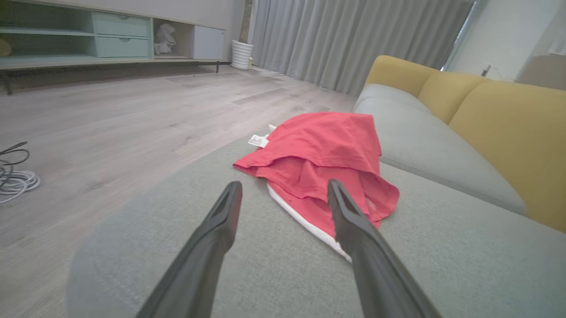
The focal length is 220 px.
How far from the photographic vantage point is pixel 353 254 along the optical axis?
78 millimetres

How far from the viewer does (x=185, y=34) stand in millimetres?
2135

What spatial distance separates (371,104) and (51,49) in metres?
2.119

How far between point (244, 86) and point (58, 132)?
1770 mm

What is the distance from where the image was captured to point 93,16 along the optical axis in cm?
132.1

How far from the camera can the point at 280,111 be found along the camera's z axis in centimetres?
190.0

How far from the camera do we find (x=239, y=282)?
20.3cm

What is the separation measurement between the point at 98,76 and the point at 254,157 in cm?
209.3

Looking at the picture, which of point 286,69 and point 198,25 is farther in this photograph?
point 286,69

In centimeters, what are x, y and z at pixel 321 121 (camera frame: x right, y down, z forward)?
(6.5, -8.0, 36.7)

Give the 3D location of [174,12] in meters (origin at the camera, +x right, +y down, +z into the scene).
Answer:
(-1.118, -1.612, 2.159)

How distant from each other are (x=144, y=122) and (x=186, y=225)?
4.059 feet

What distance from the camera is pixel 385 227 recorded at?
0.290m

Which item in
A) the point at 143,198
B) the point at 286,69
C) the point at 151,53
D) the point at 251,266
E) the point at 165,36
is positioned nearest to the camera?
the point at 251,266

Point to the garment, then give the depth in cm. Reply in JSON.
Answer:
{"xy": [327, 150], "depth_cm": 32.2}

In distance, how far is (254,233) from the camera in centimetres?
24.7

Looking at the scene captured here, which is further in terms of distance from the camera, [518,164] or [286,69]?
[286,69]

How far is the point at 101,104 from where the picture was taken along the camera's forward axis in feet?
4.186
